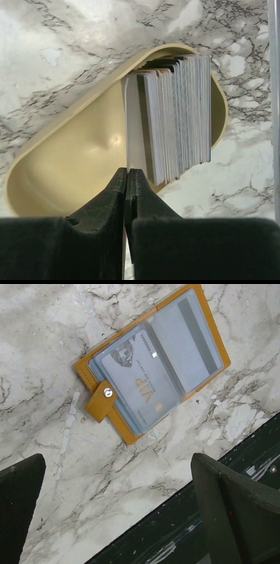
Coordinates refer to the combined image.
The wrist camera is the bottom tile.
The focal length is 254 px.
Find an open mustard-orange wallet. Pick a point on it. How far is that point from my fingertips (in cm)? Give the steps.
Where the fingertips would meet: pixel (117, 458), depth ≈ 14.9 cm
Open mustard-orange wallet: pixel (100, 405), depth ≈ 23.7 cm
Forward = object depth - fingertip depth = 23.7 - 14.9 = 8.8 cm
Right of the fingertips ≈ -2.1 cm
Down from the fingertips ≈ -3.9 cm
Total distance = √(forward² + right² + down²) = √(8.8² + (-2.1)² + (-3.9)²) = 9.9 cm
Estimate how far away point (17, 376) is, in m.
0.217
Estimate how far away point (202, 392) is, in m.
0.303
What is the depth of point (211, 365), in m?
0.285
